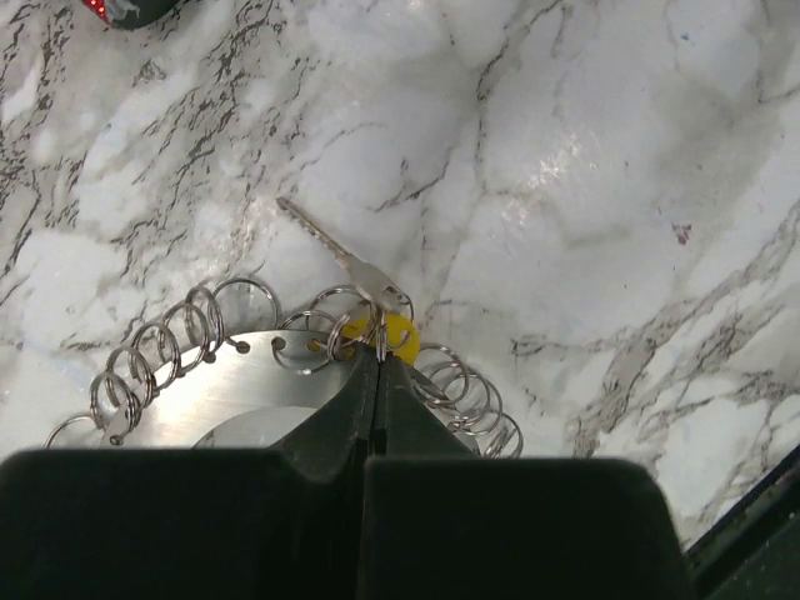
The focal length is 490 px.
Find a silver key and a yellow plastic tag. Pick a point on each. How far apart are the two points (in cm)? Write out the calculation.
Silver key: at (370, 280), depth: about 16.5 cm
Yellow plastic tag: at (401, 330), depth: about 16.5 cm
Difference in the image plane: about 2.0 cm
Depth difference = 16.5 - 16.5 = 0.0 cm
Distance = sqrt(difference in the image plane^2 + depth difference^2) = sqrt(2.0^2 + 0.0^2) = 2.0 cm
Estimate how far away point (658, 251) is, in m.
0.176
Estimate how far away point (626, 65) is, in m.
0.159
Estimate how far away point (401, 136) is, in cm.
15.7
